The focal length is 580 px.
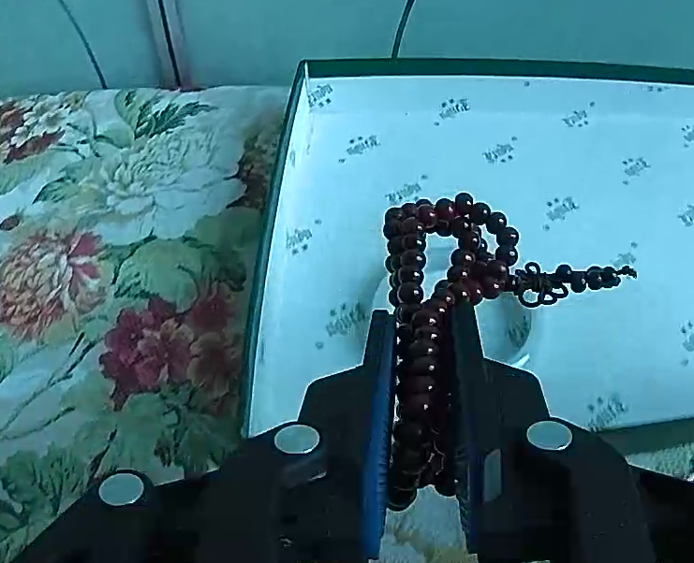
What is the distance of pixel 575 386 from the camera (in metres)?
0.211

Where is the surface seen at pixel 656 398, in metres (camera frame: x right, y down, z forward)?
(0.121, 0.051, 0.203)

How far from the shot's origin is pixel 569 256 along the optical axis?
9.81 inches

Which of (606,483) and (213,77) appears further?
(213,77)

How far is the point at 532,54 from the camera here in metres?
0.353

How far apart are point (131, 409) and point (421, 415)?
5.95 inches

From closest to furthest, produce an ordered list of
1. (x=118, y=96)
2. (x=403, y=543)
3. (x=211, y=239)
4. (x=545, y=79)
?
(x=403, y=543)
(x=211, y=239)
(x=545, y=79)
(x=118, y=96)

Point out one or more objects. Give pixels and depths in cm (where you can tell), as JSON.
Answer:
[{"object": "dark red bead necklace", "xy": [450, 252]}, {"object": "green tray", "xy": [636, 245], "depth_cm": 25.0}, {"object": "floral cloth", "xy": [43, 270], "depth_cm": 26.1}]

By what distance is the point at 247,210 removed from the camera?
0.280 meters

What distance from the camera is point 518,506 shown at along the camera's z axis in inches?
2.63

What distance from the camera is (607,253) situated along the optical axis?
0.816ft

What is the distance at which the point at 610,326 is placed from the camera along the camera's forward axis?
0.741 feet

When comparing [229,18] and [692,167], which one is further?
[229,18]

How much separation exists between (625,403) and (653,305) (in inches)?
2.08

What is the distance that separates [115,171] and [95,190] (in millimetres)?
17

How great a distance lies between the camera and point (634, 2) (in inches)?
12.18

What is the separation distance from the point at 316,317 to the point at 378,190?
7.9cm

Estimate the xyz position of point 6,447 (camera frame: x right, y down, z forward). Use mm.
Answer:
(-145, 76, 207)
